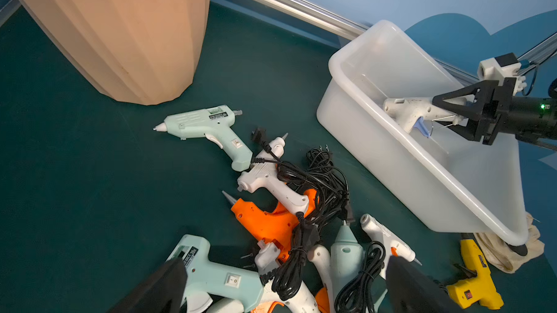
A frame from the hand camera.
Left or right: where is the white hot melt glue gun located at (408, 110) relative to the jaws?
Right.

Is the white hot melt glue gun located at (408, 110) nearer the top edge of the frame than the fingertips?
Yes.

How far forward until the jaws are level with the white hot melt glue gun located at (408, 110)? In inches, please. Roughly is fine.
~13 inches.

